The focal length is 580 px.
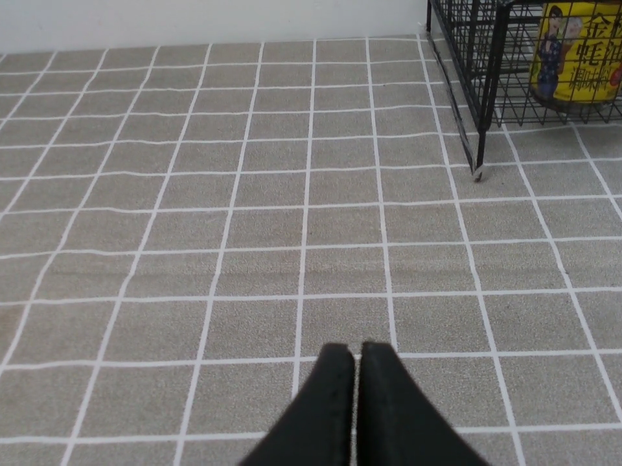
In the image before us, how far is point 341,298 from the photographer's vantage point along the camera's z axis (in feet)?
1.03

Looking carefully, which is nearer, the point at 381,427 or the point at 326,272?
the point at 381,427

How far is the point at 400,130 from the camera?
0.44 meters

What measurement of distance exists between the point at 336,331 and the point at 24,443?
0.15 meters

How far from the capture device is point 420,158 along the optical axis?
41.2cm

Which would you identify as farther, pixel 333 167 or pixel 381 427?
pixel 333 167

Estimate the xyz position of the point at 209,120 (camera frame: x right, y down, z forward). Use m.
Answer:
(-0.080, -0.090, 0.471)

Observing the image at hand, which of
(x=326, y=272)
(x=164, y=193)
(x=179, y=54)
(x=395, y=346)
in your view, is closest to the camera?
(x=395, y=346)

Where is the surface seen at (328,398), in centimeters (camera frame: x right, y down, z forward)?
(0.3, 2.6, 9.1)

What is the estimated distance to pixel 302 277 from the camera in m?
0.33

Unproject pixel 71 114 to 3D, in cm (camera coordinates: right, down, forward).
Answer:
(-19.3, -9.5, 48.8)

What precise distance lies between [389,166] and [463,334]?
0.16 meters

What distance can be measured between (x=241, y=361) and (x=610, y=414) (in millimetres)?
170

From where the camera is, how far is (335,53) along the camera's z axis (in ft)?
1.82

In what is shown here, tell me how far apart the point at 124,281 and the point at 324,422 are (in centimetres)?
27.4

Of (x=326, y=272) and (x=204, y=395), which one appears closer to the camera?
(x=204, y=395)

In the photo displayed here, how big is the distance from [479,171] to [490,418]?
18.8 cm

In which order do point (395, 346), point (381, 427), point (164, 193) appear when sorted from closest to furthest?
point (381, 427), point (395, 346), point (164, 193)

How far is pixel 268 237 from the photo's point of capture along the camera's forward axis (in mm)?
357

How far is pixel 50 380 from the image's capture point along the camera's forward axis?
28.8cm

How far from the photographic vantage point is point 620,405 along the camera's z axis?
0.831ft

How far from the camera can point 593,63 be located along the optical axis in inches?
14.82

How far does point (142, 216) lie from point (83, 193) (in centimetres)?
5.2
